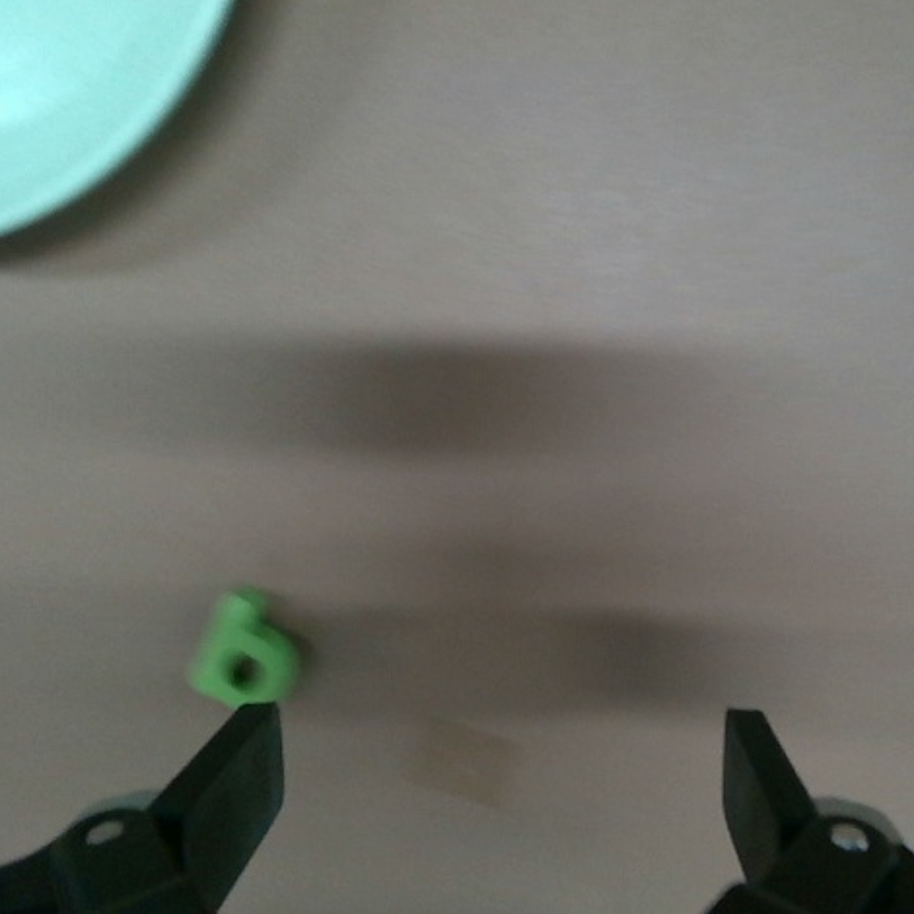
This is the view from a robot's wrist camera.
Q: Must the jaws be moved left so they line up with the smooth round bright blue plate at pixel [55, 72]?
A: Yes.
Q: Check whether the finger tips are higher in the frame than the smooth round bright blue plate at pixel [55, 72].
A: No.
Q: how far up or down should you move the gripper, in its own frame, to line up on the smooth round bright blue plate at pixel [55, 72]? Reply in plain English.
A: The up/down move of the end effector in its own frame that lines it up with the smooth round bright blue plate at pixel [55, 72] is 15.1 centimeters up.
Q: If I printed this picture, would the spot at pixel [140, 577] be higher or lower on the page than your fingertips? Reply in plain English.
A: The spot at pixel [140, 577] is higher in the picture.
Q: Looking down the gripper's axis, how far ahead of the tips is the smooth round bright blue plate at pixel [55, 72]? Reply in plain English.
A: In the pointing direction, the distance still to close between the jaws and the smooth round bright blue plate at pixel [55, 72] is 4.3 centimeters.
